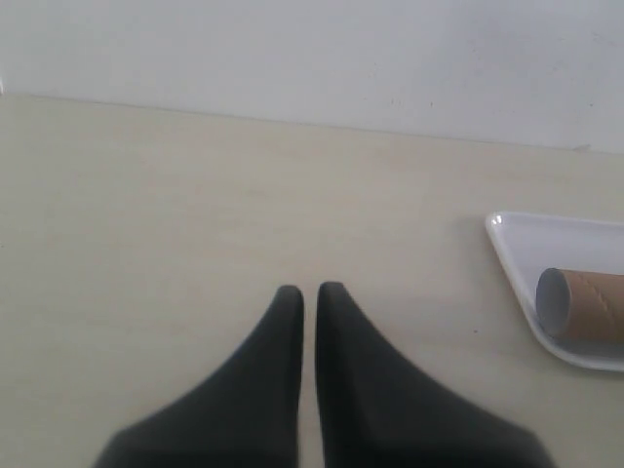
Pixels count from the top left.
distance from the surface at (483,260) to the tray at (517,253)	1.5 inches
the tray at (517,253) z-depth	18.0 inches
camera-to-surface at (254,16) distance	23.6 inches
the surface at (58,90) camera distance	26.3 inches
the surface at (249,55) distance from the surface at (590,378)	20.2 inches
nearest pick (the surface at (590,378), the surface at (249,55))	the surface at (590,378)
